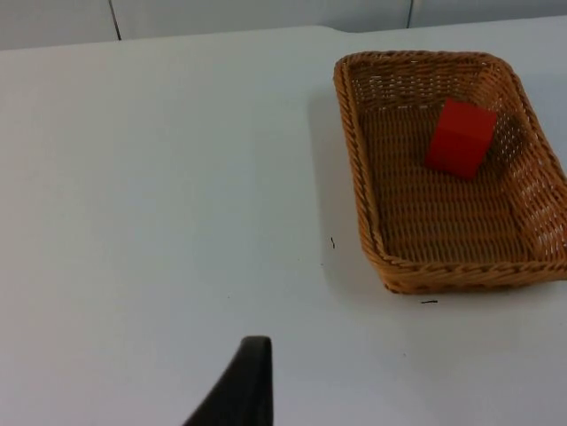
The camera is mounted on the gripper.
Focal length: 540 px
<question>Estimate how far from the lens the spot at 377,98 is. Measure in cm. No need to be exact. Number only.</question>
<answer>61</answer>
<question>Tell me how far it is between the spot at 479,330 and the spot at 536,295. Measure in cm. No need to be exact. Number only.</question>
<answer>7</answer>
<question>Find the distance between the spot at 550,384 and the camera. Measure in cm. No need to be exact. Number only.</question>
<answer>42</answer>
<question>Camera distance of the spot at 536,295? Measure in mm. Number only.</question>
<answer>468</answer>
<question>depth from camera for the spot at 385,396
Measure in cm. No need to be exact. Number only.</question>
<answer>41</answer>
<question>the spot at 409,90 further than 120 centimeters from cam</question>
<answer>no</answer>
